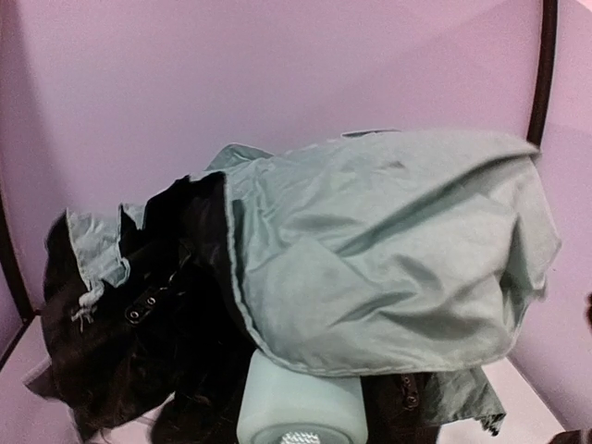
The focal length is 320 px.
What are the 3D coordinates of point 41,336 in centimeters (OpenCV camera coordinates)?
(-52.9, 24.1, 50.6)

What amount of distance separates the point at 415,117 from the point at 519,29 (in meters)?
0.379

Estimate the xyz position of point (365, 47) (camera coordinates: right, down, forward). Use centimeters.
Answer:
(13.8, -31.2, 49.3)

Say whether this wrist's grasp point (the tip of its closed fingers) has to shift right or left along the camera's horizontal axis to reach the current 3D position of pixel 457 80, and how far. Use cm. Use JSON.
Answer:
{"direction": "right", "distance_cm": 33.9}

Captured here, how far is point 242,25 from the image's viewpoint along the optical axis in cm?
45.2

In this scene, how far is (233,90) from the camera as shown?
493mm

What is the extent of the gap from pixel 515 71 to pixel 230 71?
62.3 cm

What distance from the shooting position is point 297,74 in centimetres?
49.9

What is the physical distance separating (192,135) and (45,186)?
327mm

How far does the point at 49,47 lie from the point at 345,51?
1.771 feet

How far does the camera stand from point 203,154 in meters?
0.528

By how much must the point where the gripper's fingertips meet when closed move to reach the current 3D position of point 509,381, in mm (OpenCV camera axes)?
(472, 285, 415)

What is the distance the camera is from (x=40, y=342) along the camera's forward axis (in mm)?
489

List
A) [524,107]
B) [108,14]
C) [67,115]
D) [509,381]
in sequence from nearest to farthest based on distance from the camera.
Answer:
[108,14] → [67,115] → [509,381] → [524,107]

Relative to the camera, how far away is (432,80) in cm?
52.9

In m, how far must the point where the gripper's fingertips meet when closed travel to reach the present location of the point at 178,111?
0.503

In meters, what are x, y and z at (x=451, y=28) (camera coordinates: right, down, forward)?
(0.326, -0.389, 0.491)

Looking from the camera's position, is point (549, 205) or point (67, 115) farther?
point (549, 205)

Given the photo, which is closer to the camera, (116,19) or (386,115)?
(116,19)

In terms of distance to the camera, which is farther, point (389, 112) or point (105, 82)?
point (389, 112)

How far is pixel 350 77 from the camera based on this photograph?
511 mm

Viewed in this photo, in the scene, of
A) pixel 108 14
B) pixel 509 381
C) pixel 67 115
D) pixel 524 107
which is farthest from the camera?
pixel 524 107

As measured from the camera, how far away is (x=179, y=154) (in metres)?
0.521

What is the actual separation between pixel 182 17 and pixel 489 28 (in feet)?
2.018

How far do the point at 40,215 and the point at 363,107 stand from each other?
26.66 inches

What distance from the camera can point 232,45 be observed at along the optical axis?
0.463 m

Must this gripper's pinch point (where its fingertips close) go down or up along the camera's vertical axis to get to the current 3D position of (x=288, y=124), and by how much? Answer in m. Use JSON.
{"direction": "up", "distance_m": 0.225}
